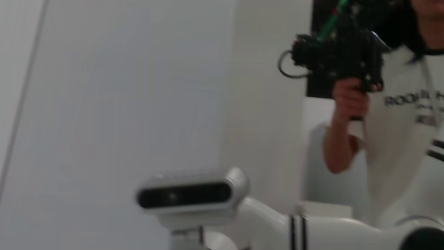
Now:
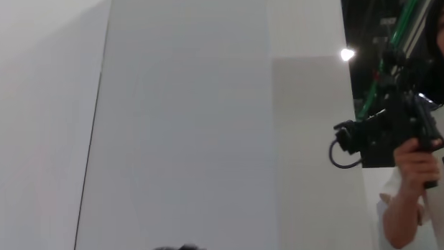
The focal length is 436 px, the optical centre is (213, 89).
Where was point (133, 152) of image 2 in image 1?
[82, 53]
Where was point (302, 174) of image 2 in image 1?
[248, 97]
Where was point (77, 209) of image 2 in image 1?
[17, 102]
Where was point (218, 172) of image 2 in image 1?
[169, 85]
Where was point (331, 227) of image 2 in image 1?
[266, 148]
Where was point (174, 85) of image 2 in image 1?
out of view
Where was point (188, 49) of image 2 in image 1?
out of view
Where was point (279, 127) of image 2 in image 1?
[233, 48]
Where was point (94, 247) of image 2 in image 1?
[33, 141]
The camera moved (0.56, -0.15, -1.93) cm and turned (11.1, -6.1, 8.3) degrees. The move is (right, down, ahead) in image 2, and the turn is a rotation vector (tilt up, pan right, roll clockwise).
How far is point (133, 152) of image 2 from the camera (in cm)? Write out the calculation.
In image 1: (82, 53)
Lens distortion: small
Without the rotation = (82, 53) rotated by (-11.1, 6.1, -8.3) degrees = (133, 153)
Parallax in y = 153 − 152 = 1 px, too small to triangulate
Estimated depth ≈ 93.2 cm
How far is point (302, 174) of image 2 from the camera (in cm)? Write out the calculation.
In image 1: (248, 97)
Lens distortion: small
Without the rotation = (248, 97) rotated by (-11.1, 6.1, -8.3) degrees = (304, 175)
Parallax in x = 304 − 302 = 2 px, too small to triangulate
Estimated depth ≈ 176.8 cm
